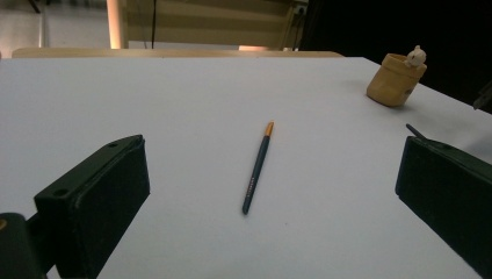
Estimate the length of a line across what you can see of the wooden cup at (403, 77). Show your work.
True size ≈ 6.8 cm
Edges: (382, 65), (416, 85)
Apparent size = sqrt((416 - 382)^2 + (85 - 65)^2) = 39 px
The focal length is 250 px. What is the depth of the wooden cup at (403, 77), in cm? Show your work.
Distance from the camera = focal length * true size / apparent size = 250 * 6.8 / 39 = 43.6 cm
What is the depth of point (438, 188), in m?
0.07
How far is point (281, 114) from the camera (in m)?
0.34
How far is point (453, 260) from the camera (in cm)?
19.4
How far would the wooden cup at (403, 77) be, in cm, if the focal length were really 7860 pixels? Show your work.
Distance from the camera = focal length * true size / apparent size = 7860 * 6.8 / 39 = 1370.5 cm
